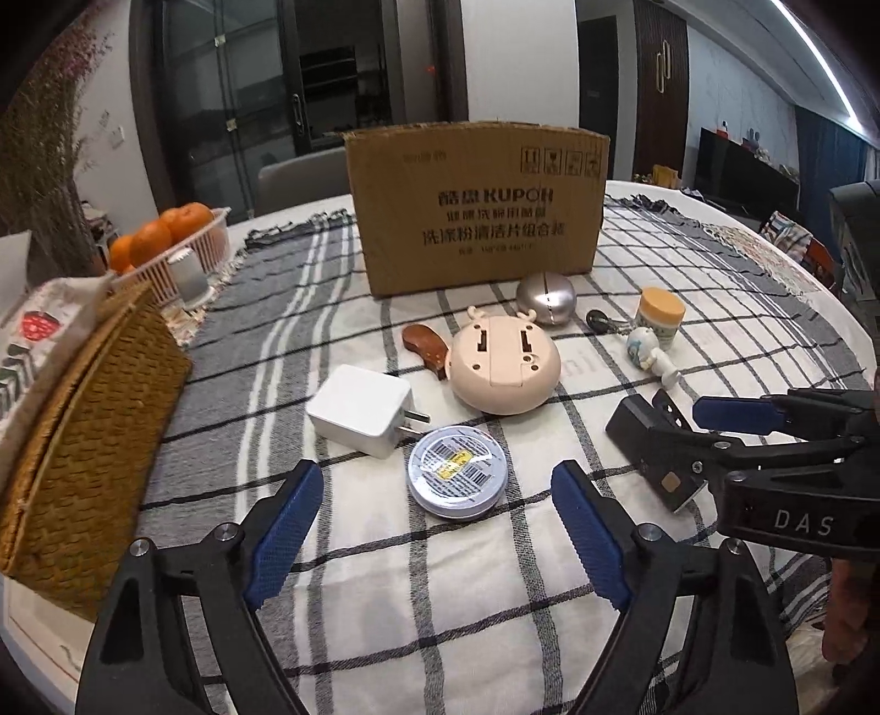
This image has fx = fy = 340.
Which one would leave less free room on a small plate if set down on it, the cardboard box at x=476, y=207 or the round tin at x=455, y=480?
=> the cardboard box
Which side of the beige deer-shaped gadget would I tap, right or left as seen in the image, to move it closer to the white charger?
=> right
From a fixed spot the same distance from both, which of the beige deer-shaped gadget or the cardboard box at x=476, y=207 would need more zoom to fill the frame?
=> the beige deer-shaped gadget
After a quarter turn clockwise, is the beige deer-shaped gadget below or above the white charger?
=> below
